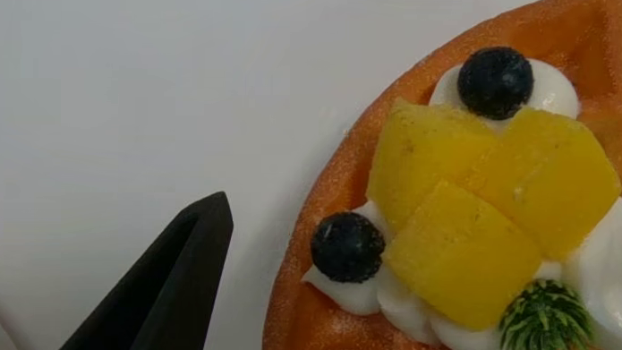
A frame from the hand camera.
Question: So how far away from us is the surface at <366, 174> in this picture (m)? Return JSON.
Answer: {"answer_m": 0.115}

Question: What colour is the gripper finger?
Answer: The gripper finger is black.

Question: In this picture, how far from the camera is the surface at <566, 149> (m)? Return JSON.
Answer: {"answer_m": 0.087}

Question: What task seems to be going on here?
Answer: The gripper seems to be approaching a topped waffle, perhaps to pick it up.

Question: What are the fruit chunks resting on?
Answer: The fruit chunks are resting on white cream on top of a waffle.

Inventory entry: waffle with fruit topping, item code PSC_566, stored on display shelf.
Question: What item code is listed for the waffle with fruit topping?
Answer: PSC_566

Question: In this image, which is closer: the surface at <240, 25> or the spot at <476, 209>? Return JSON.
Answer: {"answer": "spot at <476, 209>"}

